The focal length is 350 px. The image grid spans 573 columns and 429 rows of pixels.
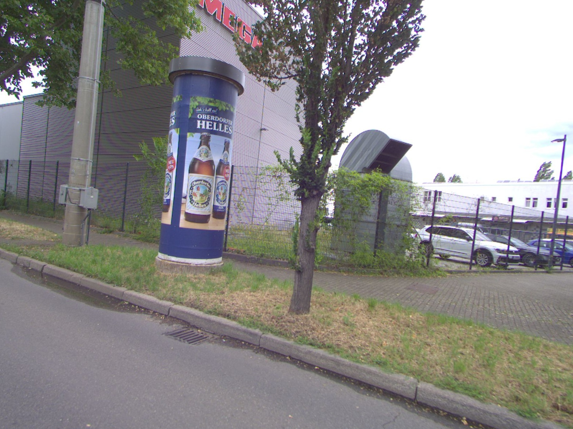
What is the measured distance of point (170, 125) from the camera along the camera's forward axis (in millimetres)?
7238

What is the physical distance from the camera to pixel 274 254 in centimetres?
1077

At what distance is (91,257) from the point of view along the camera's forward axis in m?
7.56

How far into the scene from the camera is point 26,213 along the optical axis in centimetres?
1663

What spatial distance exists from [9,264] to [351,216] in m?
8.44

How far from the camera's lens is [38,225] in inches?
543

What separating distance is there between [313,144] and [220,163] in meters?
2.75

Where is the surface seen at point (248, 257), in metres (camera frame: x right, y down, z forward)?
(-1.12, 1.21, 10.13)

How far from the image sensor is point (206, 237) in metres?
7.07

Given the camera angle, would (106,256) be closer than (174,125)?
No

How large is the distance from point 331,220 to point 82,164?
6760 mm

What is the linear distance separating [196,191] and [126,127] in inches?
512

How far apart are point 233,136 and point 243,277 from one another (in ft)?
9.56

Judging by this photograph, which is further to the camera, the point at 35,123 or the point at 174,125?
the point at 35,123

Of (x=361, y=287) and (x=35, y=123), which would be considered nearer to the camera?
(x=361, y=287)

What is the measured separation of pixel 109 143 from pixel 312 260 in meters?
16.9

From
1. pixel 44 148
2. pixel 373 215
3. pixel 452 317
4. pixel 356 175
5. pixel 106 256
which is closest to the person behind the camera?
pixel 452 317

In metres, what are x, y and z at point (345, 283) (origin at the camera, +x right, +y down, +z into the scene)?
(1.46, 1.64, 8.80)

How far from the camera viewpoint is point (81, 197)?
28.1 ft

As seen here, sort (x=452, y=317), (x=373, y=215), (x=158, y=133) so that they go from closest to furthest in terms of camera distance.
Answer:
(x=452, y=317), (x=373, y=215), (x=158, y=133)

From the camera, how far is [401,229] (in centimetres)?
1116

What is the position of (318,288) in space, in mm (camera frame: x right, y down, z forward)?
(629, 1393, 6899)

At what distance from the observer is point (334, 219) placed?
33.0 feet
